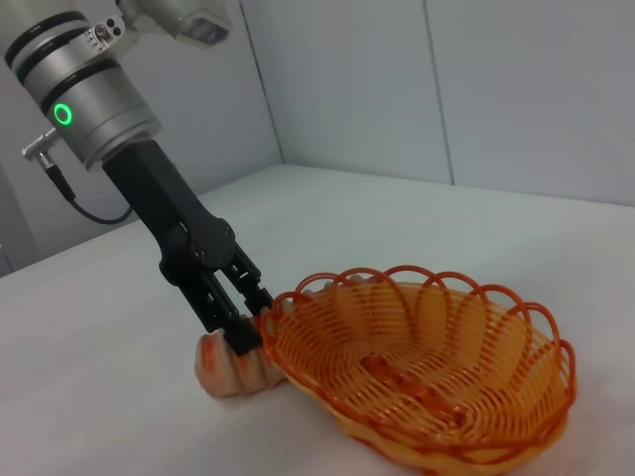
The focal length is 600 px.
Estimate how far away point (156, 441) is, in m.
0.392
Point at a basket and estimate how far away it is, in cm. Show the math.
Pixel: (440, 376)
Opposite edges: (261, 319), (568, 410)
Span in pixels = sqrt((568 - 261)^2 + (410 - 319)^2) = 320 px
Actual span ≈ 19.1 cm
Distance from the camera = focal length * actual span / span in pixels = 600 * 19.1 / 320 = 35.8 cm
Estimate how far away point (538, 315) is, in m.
0.409
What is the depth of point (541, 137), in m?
0.574
